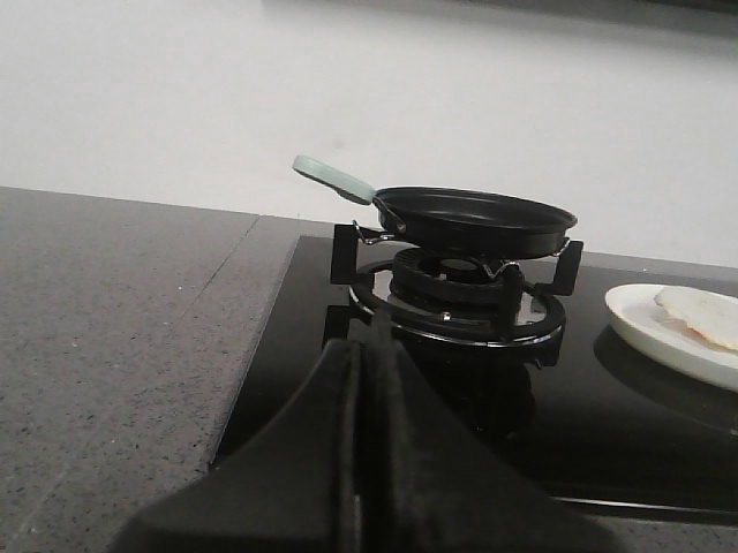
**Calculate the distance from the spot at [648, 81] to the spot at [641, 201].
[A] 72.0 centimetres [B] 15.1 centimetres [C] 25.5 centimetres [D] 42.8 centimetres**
B

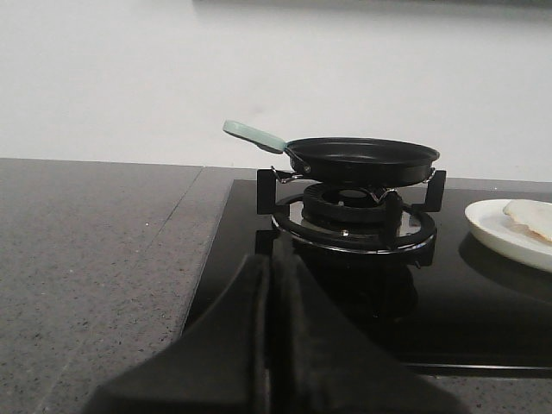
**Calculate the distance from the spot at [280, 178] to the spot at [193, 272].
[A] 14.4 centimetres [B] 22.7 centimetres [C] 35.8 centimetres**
A

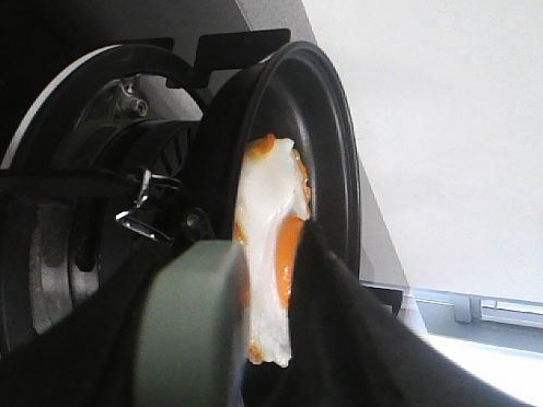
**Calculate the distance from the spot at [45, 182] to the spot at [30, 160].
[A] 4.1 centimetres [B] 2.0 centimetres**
A

